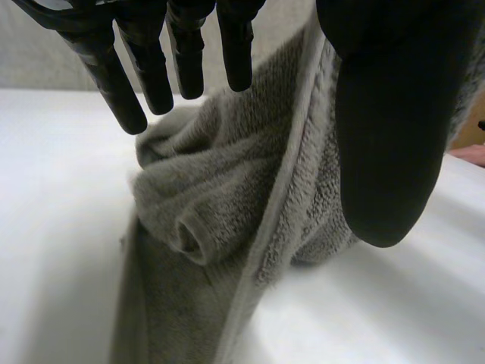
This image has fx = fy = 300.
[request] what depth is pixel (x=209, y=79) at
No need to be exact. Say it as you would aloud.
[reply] seventy-seven centimetres
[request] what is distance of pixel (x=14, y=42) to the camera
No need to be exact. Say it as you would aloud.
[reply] fifty-six centimetres
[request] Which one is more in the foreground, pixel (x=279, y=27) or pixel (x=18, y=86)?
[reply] pixel (x=18, y=86)
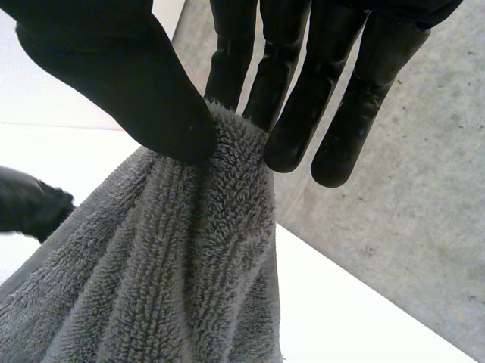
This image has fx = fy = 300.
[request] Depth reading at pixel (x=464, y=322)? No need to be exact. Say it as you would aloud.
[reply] sixty-one centimetres
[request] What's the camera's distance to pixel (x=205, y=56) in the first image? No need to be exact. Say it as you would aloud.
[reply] seventy-four centimetres
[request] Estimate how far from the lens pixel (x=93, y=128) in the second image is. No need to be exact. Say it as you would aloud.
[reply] eighty-four centimetres
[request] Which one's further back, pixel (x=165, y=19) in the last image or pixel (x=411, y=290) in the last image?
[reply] pixel (x=165, y=19) in the last image
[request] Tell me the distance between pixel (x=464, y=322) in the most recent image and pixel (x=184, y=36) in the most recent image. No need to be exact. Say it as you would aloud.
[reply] one hundred centimetres
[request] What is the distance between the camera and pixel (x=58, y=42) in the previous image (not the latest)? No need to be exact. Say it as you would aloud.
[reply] fifty-nine centimetres
